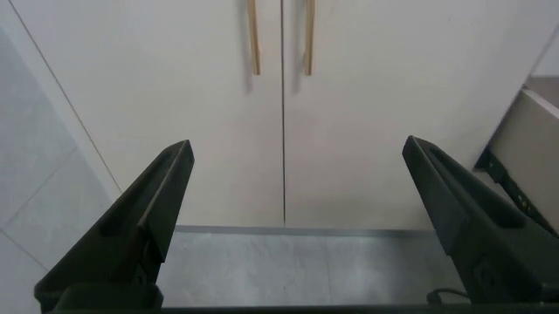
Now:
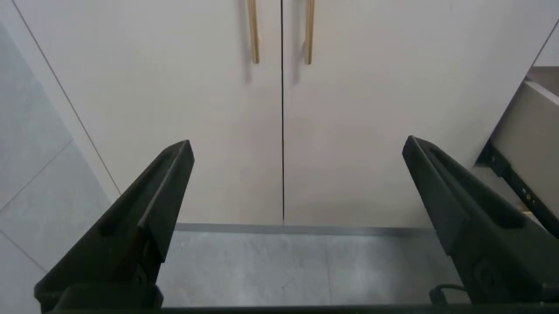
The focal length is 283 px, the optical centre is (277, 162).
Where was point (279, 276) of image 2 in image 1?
[280, 277]
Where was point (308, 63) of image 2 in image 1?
[309, 74]
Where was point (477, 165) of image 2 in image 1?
[475, 169]
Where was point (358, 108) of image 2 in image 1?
[358, 116]
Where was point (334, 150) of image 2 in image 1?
[334, 156]
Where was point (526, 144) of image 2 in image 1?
[523, 151]
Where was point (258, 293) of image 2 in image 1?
[259, 293]
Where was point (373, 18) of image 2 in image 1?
[372, 29]
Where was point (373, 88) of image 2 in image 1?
[372, 96]
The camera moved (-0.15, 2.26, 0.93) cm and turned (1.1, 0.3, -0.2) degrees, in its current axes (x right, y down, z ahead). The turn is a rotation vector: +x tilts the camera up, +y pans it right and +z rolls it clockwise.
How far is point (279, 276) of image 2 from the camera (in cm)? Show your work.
Match in image 1: (280, 277)
Lens distortion: small
With the camera's turn undone = (280, 277) rotated by (-1.1, -0.3, 0.2) degrees = (278, 283)
Shift in y = 283 - 276 = 7 px, too small to triangulate
Depth: about 72.9 cm
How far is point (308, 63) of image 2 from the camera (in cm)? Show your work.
Match in image 1: (309, 74)
Lens distortion: small
With the camera's turn undone = (309, 74) rotated by (-1.1, -0.3, 0.2) degrees = (308, 80)
Shift in y = 80 - 63 = 17 px
Pixels from centre = 80 - 162 = -82 px
Depth = (focal length * move down - pixels from centre * move ahead) / shift = (283 * 2.26 - (-82) * 0.93) / 17 = (639.58 - (-76.26)) / 17 = 715.84 / 17 = 42.1 cm
